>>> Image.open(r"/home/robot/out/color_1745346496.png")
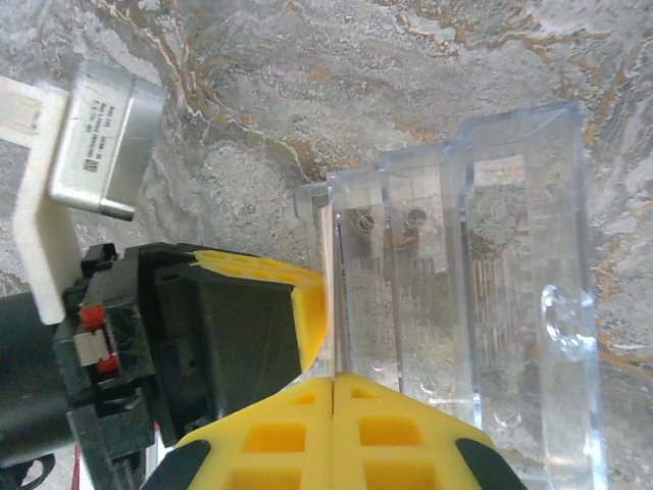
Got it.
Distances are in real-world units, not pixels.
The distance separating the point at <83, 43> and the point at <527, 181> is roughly 28 cm.
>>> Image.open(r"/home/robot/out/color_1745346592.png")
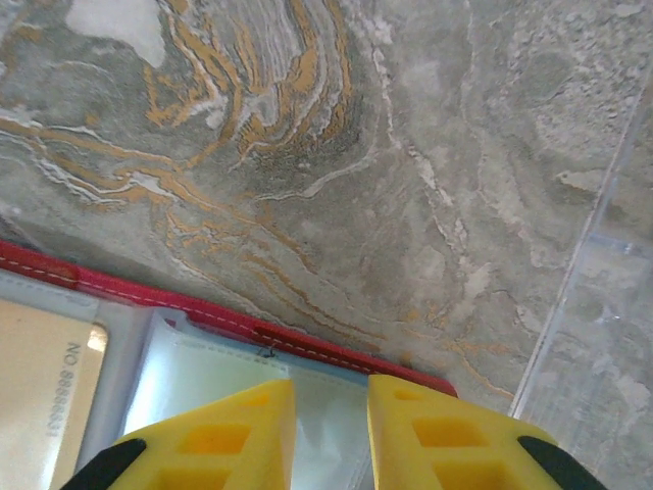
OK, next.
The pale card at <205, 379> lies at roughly 10 cm from the camera.
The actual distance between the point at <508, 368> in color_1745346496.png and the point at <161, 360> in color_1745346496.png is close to 15 cm.
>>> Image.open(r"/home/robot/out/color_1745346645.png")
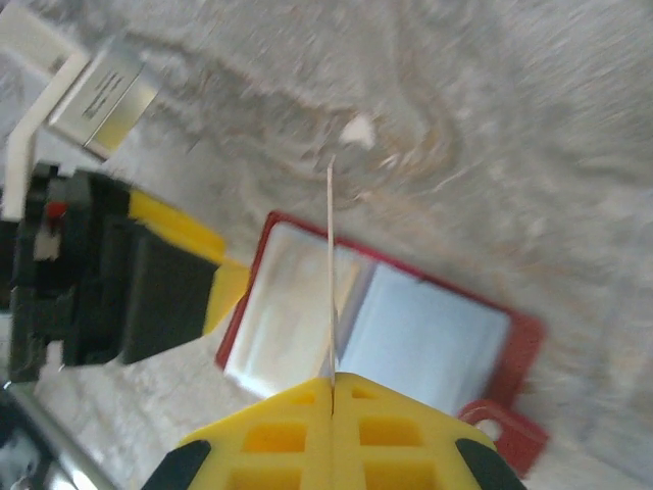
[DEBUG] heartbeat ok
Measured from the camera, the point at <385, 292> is 19 cm away.
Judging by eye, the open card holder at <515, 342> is 18 cm from the camera.
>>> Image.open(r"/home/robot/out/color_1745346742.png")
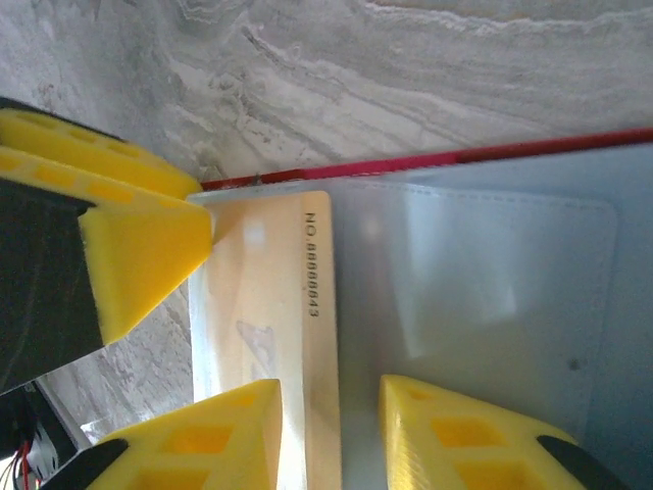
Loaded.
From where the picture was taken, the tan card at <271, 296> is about 11 cm away.
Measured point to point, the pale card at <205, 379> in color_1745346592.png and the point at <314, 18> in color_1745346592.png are 9 cm apart.
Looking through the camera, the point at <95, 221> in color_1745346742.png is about 8 cm away.
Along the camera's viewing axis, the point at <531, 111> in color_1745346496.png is 17 cm out.
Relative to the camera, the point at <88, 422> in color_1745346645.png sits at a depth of 32 cm.
